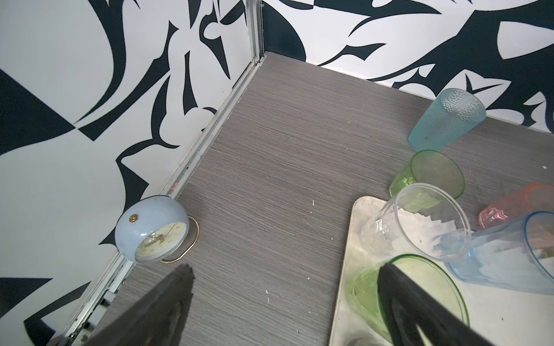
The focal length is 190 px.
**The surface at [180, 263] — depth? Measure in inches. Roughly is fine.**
It's 12 in away.

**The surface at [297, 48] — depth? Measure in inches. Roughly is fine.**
It's 21 in away.

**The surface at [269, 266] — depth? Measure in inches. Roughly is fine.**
It's 13 in away.

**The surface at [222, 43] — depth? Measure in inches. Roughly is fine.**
It's 17 in away.

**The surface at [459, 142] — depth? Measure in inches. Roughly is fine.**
It's 18 in away.

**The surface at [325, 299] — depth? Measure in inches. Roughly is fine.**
It's 12 in away.

